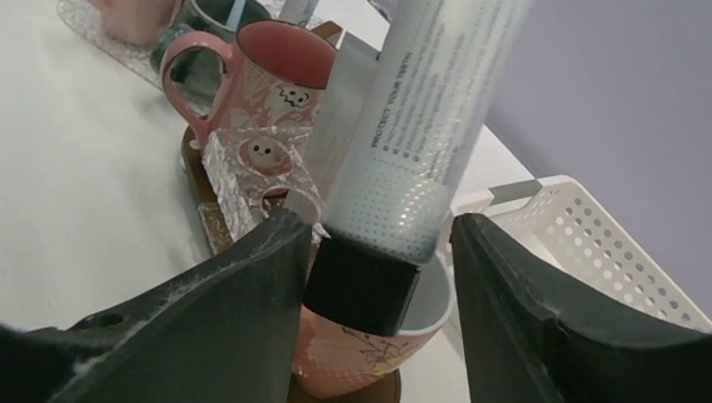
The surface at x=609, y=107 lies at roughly 0.647 metres from the camera.
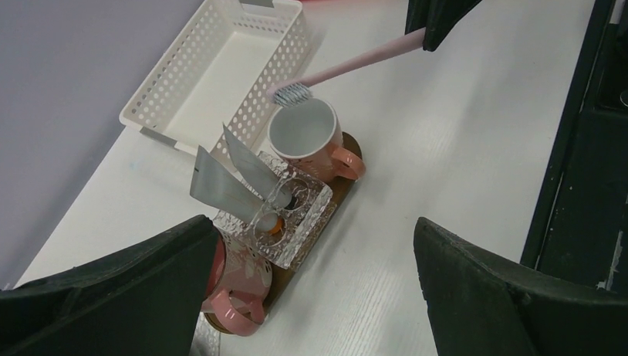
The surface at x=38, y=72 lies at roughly 0.540 metres from the camera.
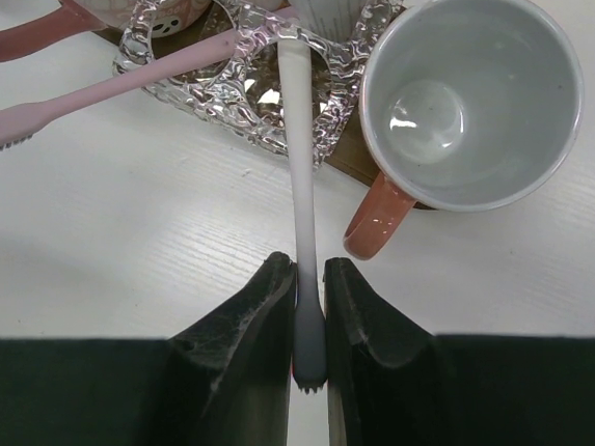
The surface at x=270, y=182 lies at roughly 0.301 metres from the camera.
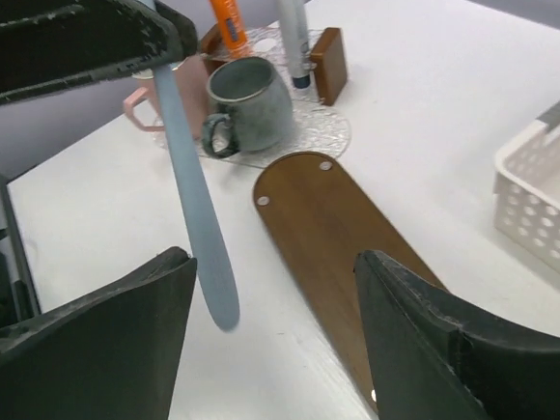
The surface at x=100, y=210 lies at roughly 0.528 metres from the camera.
